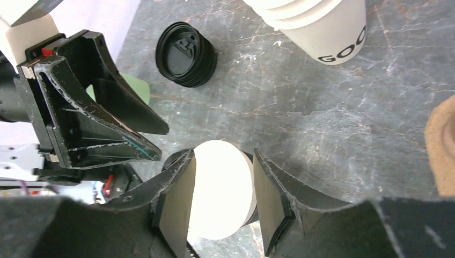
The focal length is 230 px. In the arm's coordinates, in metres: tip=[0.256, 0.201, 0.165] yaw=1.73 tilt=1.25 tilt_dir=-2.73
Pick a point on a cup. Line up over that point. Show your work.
Cup: pixel (326, 30)
Spot straight below the gripper: (306, 173)
Offset right in the picture ≈ 0.059 m
Offset up in the picture ≈ 0.113 m
Picture right, in the arm's axes = (cos(yaw), sin(yaw)) = (cos(1.73), sin(1.73)) = (-0.159, 0.987)
Picture up, in the arm's axes = (-sin(yaw), cos(yaw)) = (-0.987, -0.159)
Move = offset right · picture right + offset up · picture up = 0.059 · (-0.159, 0.987) + 0.113 · (-0.987, -0.159) = (-0.121, 0.040) m
Target = tip + move = (0.256, 0.201) + (-0.121, 0.040) = (0.135, 0.241) m
Distance to move = √((-0.121)² + 0.040²) = 0.127 m
Already lined up (within 0.02 m)? 0.127 ≥ 0.02, so no
